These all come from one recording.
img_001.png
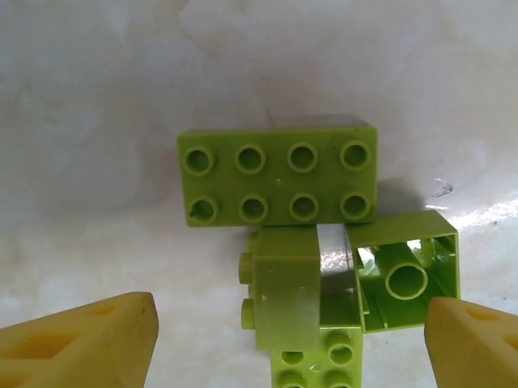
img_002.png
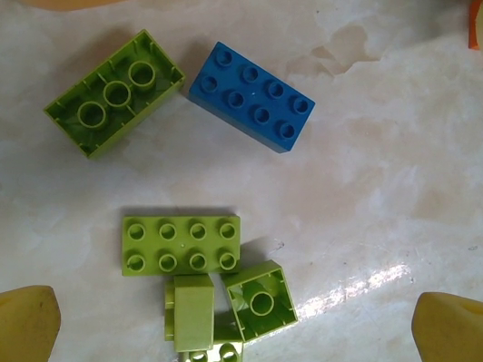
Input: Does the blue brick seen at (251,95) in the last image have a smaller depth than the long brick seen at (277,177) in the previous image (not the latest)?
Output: no
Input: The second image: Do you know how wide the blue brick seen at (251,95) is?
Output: 3.4 centimeters
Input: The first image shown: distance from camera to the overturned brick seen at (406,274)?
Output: 11.5 centimeters
